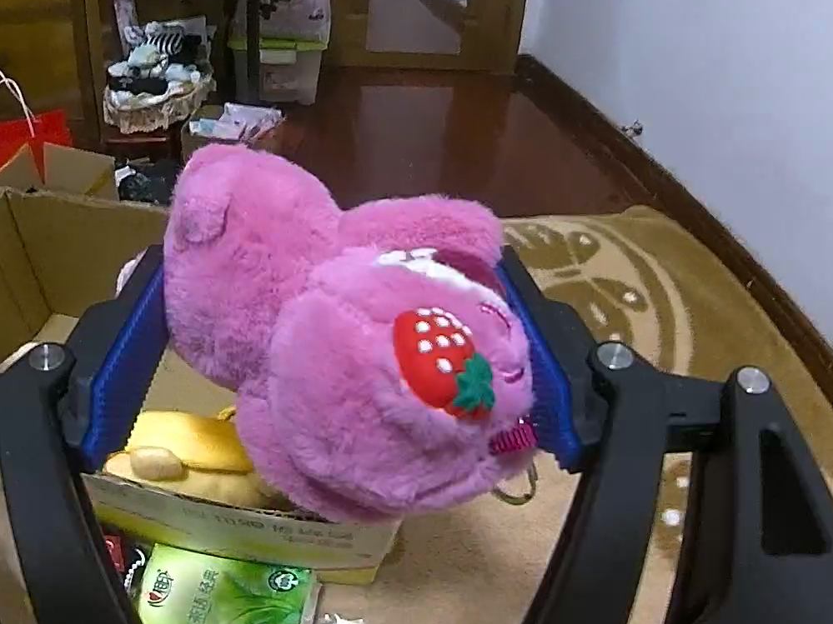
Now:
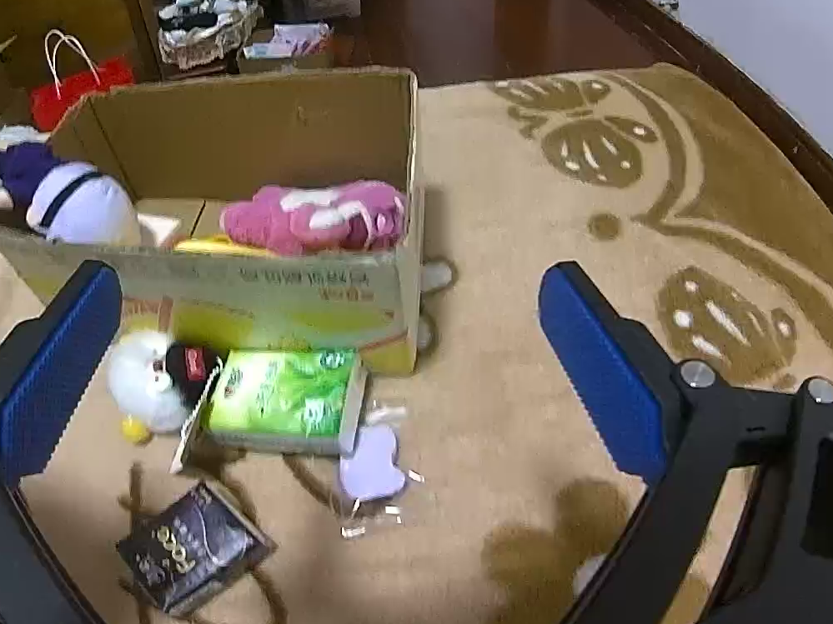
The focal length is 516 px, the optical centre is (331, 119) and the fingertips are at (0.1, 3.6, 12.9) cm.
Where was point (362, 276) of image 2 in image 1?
[344, 535]
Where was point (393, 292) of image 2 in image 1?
[378, 545]
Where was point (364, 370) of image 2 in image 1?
[318, 583]
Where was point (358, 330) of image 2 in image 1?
[322, 560]
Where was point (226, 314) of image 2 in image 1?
[155, 524]
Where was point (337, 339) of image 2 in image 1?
[292, 561]
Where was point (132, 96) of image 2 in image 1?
[56, 203]
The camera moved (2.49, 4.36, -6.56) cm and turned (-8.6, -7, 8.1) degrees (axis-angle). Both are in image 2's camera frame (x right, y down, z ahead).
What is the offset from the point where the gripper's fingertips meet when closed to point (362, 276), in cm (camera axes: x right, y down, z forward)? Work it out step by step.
In image 1: (344, 535)
Lens distortion: too large to triangulate
Depth ≈ 20.5 cm
Right of the camera ≈ 1.3 cm
Down from the camera ≈ 6.4 cm
From the fingertips = (right, down, depth) − fingertips = (1.3, 6.4, 20.5) − (0.1, 3.6, 12.9) = (1.2, 2.8, 7.6) cm
Between the fingers? no
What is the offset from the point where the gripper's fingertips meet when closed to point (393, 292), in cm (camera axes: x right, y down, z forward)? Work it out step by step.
In image 1: (378, 545)
Lens distortion: too large to triangulate
Depth ≈ 21.0 cm
Right of the camera ≈ 2.6 cm
Down from the camera ≈ 7.3 cm
From the fingertips = (right, down, depth) − fingertips = (2.6, 7.3, 21.0) − (0.1, 3.6, 12.9) = (2.5, 3.7, 8.1) cm
Between the fingers? no
